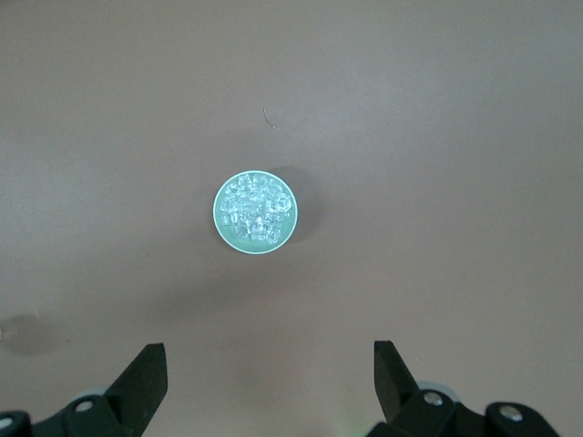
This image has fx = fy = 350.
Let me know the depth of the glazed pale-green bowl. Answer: ~571mm
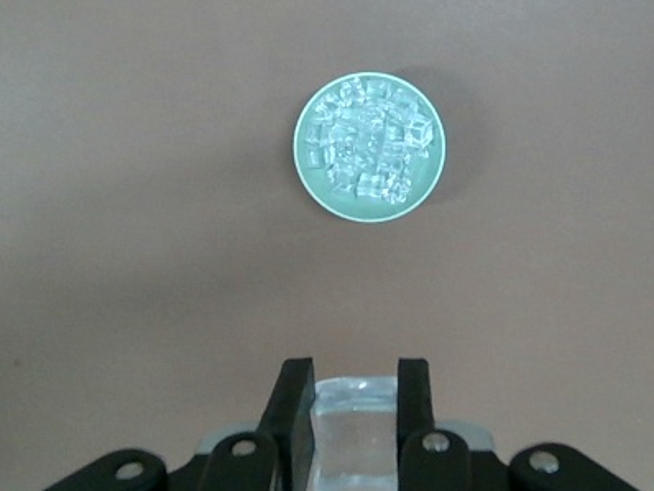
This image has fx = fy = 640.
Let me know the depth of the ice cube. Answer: ~159mm
